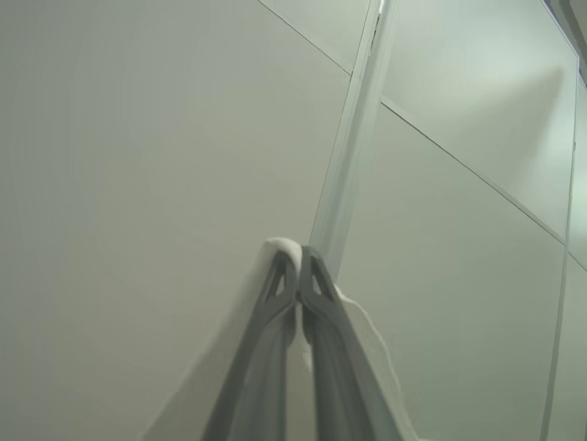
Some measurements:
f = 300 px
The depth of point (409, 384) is 22.5 inches.
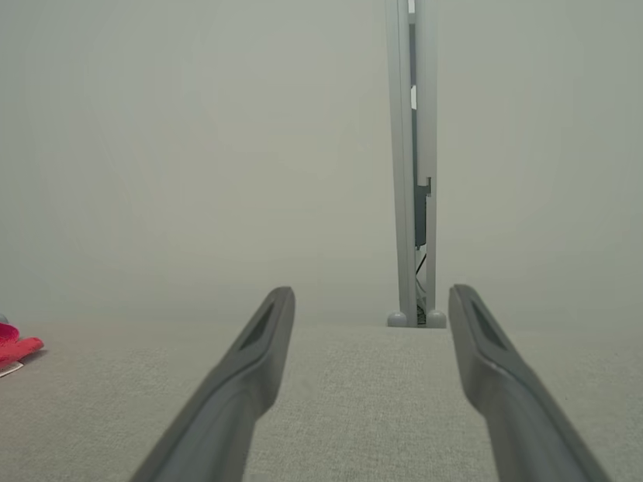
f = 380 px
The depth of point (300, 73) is 25.6 inches.
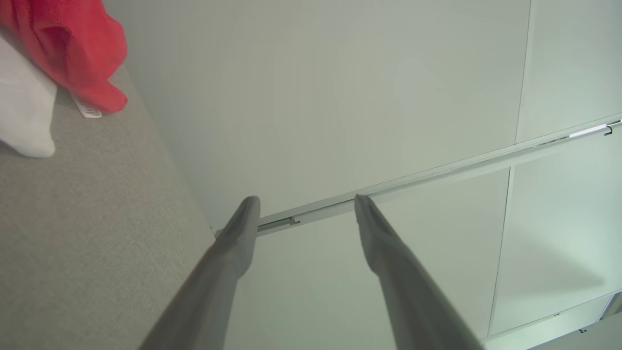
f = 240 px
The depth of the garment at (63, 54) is 5.9 inches.
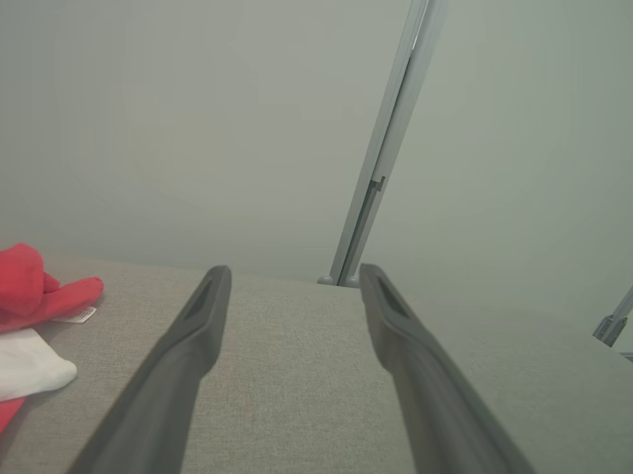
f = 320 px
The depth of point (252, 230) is 27.6 inches.
